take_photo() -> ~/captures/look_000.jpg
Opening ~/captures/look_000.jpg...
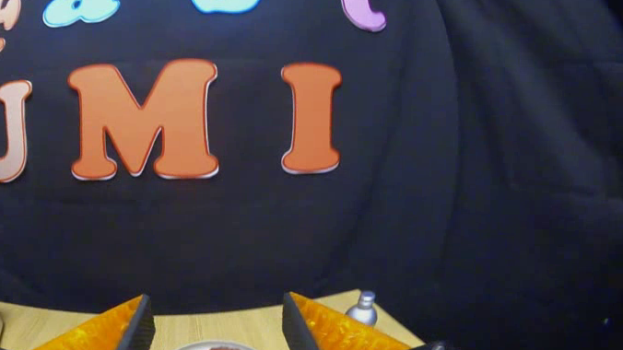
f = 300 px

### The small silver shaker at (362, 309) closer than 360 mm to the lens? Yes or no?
No

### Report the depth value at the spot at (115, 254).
645 mm.

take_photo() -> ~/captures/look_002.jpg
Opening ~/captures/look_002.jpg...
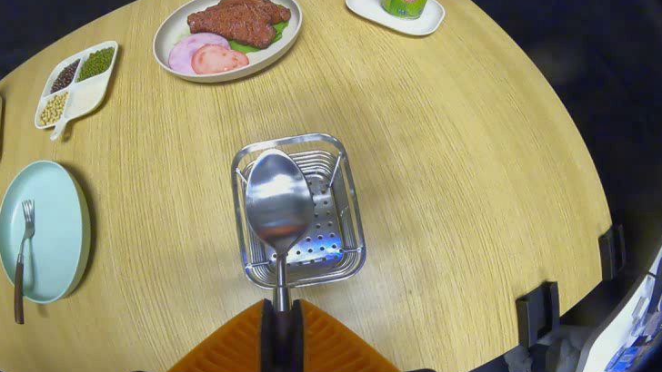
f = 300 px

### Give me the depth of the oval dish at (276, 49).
That's 327 mm.

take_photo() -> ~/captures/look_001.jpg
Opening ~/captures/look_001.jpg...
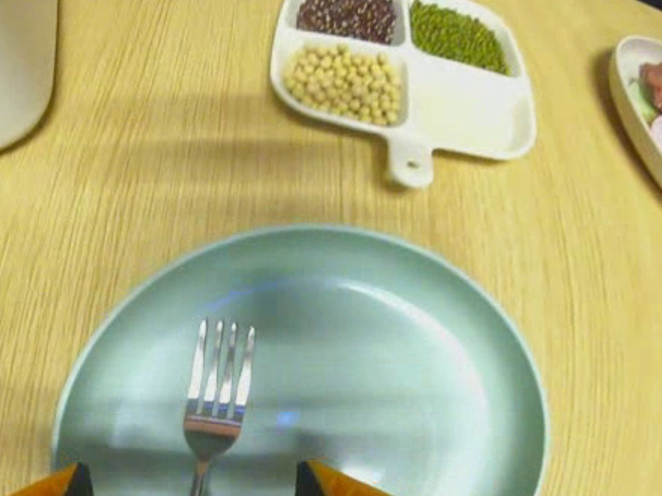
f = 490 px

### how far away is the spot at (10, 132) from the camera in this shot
I'd say 224 mm.

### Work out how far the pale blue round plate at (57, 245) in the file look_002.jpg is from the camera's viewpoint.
249 mm or so.

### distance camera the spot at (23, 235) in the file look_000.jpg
Maybe 539 mm.

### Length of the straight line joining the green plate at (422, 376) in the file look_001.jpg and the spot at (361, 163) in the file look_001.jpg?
They're about 134 mm apart.

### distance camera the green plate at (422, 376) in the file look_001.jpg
Around 220 mm.

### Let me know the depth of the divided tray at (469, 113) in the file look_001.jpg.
The camera is 288 mm from the divided tray at (469, 113) in the file look_001.jpg.

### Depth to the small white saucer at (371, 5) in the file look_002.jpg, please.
Approximately 373 mm.

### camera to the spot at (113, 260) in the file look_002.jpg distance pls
It's 260 mm away.

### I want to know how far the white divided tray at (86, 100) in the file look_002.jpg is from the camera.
It's 304 mm away.

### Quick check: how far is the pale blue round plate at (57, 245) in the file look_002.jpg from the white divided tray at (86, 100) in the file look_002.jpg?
The distance is about 242 mm.

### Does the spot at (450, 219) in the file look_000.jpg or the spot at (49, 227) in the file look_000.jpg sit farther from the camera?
The spot at (450, 219) in the file look_000.jpg lies farther out.

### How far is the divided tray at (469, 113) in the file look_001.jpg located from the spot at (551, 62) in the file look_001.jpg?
Estimated: 133 mm.

